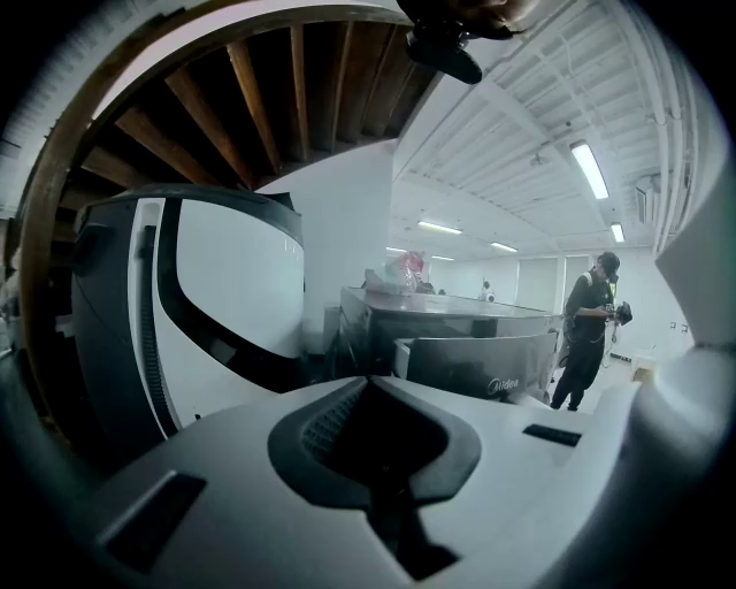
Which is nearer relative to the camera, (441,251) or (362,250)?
(362,250)

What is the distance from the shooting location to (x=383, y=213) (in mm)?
1801

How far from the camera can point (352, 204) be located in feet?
5.540

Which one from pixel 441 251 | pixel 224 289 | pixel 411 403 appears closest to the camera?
pixel 411 403

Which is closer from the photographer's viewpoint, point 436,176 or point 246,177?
point 246,177

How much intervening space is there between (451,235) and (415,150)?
2.779 m

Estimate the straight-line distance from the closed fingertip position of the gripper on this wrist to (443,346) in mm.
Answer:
61

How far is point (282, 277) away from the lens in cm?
37.9

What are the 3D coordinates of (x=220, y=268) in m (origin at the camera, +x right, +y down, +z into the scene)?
(-0.284, -0.046, 0.280)

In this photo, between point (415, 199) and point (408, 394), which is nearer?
point (408, 394)

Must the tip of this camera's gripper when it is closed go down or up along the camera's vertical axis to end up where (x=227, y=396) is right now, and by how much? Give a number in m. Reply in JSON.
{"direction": "down", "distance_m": 0.162}

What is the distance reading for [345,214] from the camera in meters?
1.689

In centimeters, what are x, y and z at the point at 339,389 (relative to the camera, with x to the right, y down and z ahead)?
(-1.5, 5.5, 9.1)

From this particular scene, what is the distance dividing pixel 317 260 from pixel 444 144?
1835 millimetres

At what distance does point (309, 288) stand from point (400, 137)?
192.0 centimetres

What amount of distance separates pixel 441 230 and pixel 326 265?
10.811 feet

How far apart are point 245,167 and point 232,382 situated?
6.011 feet

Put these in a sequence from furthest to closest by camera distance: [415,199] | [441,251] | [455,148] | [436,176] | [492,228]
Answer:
[441,251]
[492,228]
[415,199]
[436,176]
[455,148]

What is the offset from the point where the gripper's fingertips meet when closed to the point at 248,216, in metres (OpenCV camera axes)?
(-0.248, -0.209, 0.193)

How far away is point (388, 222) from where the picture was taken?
1.831 metres

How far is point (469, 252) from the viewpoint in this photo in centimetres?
430.2

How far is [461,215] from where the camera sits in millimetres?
3152

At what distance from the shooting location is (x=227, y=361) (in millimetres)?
289

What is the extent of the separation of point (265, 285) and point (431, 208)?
3.508 m

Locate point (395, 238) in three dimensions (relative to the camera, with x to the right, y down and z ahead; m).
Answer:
(0.766, -1.410, 4.437)

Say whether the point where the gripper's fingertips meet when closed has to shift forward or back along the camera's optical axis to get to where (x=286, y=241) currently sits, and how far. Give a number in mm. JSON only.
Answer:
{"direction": "forward", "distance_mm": 267}

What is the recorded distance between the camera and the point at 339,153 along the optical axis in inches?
60.00
